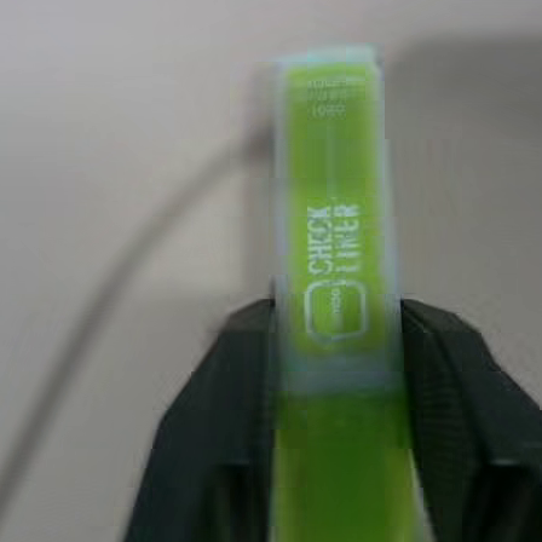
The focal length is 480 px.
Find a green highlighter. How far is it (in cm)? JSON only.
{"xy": [344, 509], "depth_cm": 8.8}
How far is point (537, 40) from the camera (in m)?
0.12
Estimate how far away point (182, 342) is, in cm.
10.7
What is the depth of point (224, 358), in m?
0.07
